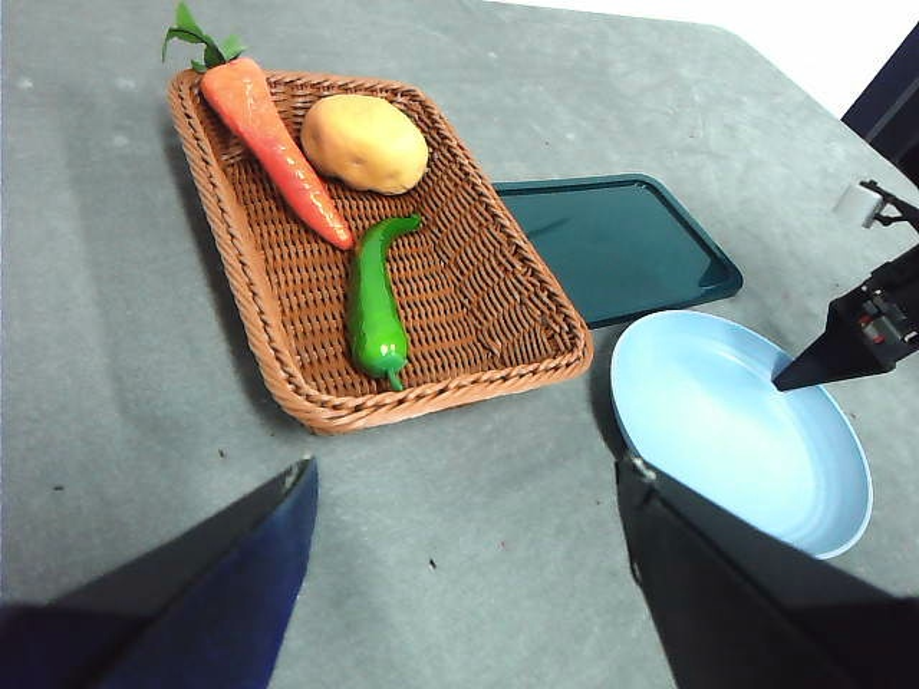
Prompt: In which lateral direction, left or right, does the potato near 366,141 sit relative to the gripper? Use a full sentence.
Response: With the gripper as reference, the potato near 366,141 sits to the left.

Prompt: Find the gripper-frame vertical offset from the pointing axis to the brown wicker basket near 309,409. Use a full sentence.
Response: The up/down offset of the brown wicker basket near 309,409 from the tool axis, in the tool frame, is 0.06 meters down.

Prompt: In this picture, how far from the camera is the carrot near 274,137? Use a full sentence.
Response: The z-distance from the camera to the carrot near 274,137 is 0.42 meters.

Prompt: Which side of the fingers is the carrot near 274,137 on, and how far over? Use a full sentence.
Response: Measured sideways from the fingers, the position of the carrot near 274,137 is 0.12 meters to the left.

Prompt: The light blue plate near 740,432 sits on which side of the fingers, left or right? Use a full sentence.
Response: To reach the light blue plate near 740,432, the hand has to go right.

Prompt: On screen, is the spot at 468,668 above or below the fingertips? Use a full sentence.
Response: The spot at 468,668 appears below the fingertips in the photo.

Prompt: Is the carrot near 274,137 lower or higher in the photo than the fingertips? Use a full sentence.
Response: The carrot near 274,137 is higher in the photo.

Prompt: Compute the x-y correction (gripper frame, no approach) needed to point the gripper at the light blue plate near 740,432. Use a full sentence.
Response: In the gripper frame, pointing the fingers straight at the light blue plate near 740,432 calls for a shift of 0.19 meters to the right and 0.15 meters down.

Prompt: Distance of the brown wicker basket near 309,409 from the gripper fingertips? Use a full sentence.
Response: The distance separating the brown wicker basket near 309,409 from the fingertips is 0.18 meters.

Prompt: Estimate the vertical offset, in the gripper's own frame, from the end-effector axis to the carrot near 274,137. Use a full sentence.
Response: From the hand camera's perspective, the carrot near 274,137 is offset from the gripper centerline by 0.05 meters up.

